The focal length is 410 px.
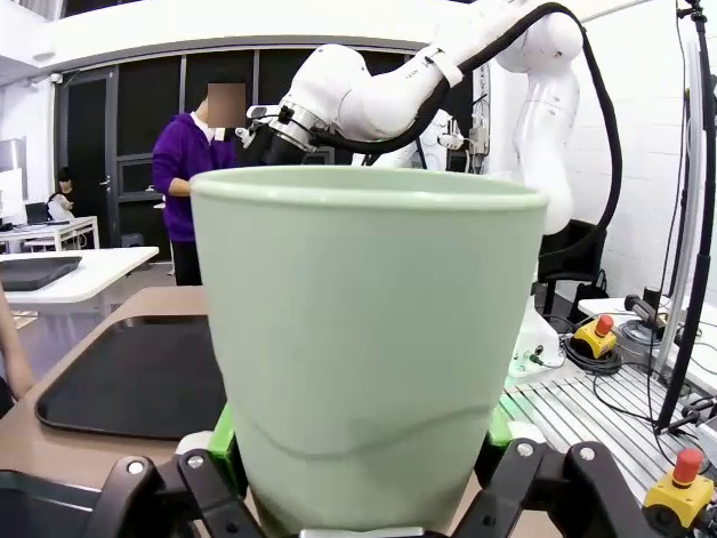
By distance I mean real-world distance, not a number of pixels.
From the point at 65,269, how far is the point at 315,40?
4.137 metres

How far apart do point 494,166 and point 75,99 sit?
525.7 centimetres

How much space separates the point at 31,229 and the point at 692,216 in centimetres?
457.8

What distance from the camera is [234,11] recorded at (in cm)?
376.2

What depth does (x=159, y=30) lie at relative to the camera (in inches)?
144.10

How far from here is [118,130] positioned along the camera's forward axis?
4222mm

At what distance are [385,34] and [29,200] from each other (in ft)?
16.021

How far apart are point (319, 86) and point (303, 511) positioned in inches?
23.99

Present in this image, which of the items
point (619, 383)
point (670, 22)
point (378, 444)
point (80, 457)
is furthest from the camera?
point (670, 22)

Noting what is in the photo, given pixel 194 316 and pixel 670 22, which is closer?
pixel 194 316

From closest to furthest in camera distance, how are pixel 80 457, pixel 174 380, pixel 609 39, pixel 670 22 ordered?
pixel 80 457, pixel 174 380, pixel 670 22, pixel 609 39

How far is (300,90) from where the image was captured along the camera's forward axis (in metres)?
0.600

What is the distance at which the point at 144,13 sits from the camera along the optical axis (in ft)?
11.713

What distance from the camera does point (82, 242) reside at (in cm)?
365.9

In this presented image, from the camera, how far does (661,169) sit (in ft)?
7.567

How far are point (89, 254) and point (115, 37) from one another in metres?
3.941

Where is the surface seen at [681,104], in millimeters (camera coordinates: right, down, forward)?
(2192, -1138, 2029)

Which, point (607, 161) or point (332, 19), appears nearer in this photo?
point (607, 161)

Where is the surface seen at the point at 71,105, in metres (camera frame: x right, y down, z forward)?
(-3.592, -2.072, 4.001)

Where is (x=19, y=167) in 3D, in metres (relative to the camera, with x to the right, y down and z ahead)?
(-4.404, -1.358, 3.959)

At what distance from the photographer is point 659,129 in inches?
89.91

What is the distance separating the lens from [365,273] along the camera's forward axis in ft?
0.208

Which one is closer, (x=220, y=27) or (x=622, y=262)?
(x=622, y=262)
